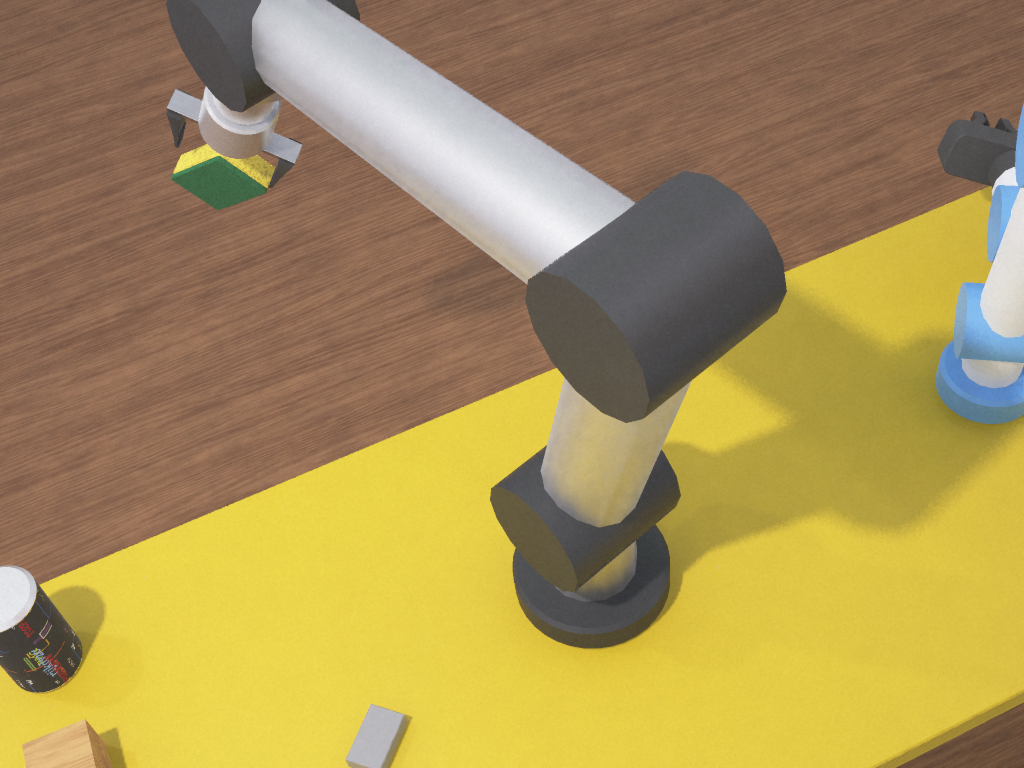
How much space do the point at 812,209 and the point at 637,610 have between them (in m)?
1.473

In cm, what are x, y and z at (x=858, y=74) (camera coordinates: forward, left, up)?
(268.0, -70.0, 62.6)

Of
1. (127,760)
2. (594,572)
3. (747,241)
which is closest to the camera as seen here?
(747,241)

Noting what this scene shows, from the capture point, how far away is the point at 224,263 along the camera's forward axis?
251.8 centimetres

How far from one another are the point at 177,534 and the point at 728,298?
71.6 centimetres

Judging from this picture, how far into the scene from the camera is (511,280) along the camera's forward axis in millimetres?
2421

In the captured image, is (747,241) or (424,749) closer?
(747,241)

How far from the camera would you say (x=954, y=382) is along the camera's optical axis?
4.187 ft

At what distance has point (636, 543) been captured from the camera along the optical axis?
1.172 m

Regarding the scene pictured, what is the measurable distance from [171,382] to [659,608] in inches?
54.83

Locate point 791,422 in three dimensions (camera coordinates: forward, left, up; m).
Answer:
(1.308, -0.276, -0.038)

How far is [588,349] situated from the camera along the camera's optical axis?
0.792 metres

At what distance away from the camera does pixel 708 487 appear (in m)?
1.270

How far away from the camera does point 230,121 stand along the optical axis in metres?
1.217

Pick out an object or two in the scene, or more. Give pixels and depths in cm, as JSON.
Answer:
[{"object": "sponge", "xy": [222, 177], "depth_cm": 135.1}]

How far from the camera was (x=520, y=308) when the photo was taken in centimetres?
237.7

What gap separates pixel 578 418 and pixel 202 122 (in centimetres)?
54.4

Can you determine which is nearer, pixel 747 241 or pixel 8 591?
pixel 747 241
